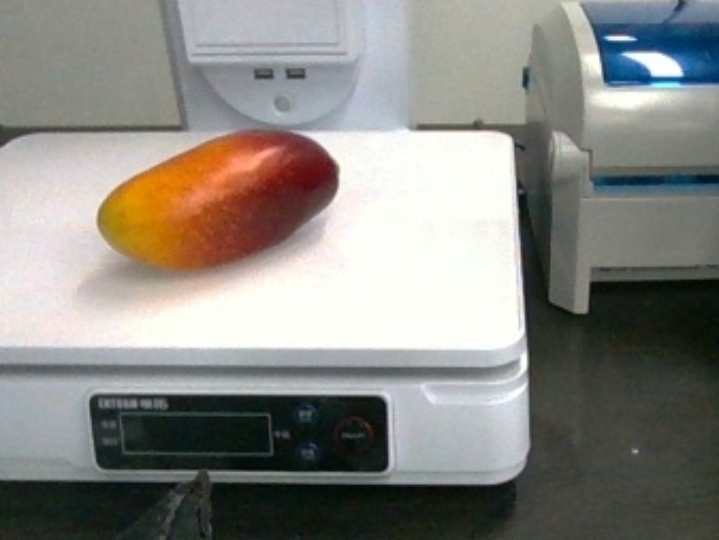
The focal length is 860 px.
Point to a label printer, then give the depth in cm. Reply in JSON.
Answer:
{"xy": [690, 144], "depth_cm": 48.5}

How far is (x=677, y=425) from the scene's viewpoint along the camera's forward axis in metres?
0.439

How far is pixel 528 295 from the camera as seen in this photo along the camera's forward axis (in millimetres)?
572

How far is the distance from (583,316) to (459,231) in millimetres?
130

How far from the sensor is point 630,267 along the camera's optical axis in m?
0.534

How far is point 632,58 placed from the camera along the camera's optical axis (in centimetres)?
49.1

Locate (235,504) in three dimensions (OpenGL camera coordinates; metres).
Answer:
(-0.056, -0.110, -0.410)

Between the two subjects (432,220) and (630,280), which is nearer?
(432,220)

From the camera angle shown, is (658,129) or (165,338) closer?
(165,338)

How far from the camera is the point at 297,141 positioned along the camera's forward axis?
1.469ft

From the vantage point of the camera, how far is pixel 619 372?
48.7 centimetres

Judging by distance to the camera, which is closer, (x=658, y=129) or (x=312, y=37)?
(x=658, y=129)

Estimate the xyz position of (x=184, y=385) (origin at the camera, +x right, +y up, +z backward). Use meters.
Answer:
(-0.073, -0.050, -0.381)

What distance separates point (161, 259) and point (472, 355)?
15.5 cm

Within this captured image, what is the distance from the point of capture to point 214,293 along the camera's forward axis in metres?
0.416

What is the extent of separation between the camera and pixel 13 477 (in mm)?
414

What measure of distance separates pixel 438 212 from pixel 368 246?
0.185ft

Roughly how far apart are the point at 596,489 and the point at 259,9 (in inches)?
16.01
